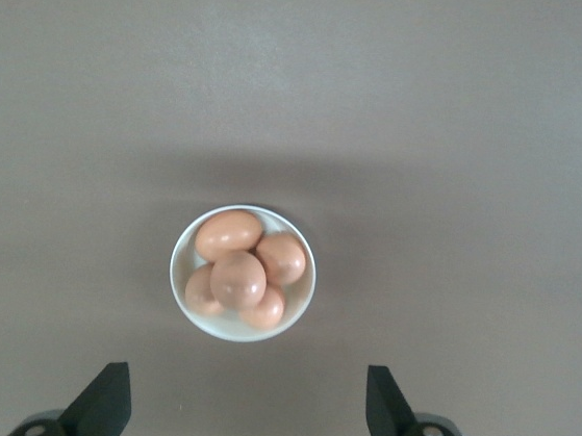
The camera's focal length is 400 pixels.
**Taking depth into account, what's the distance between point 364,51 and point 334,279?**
About 201 millimeters, straight-line.

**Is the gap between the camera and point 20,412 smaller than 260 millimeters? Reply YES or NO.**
NO

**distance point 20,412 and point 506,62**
Roughly 570 millimeters.

